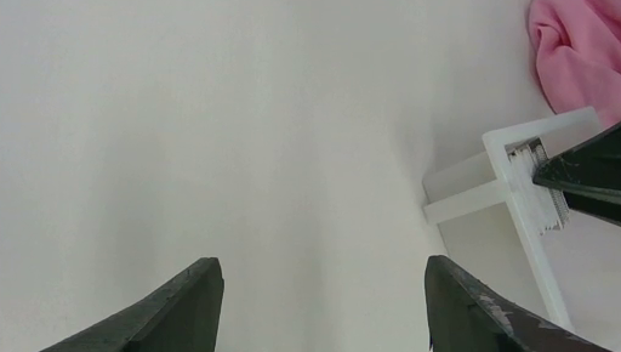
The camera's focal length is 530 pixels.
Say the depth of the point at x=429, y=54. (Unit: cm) 42.0
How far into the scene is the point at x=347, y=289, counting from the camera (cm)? 32.2
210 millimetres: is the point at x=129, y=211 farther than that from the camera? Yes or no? yes
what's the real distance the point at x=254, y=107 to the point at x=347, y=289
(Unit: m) 0.127
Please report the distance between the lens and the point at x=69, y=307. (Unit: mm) 249
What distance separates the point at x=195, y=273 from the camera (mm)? 125
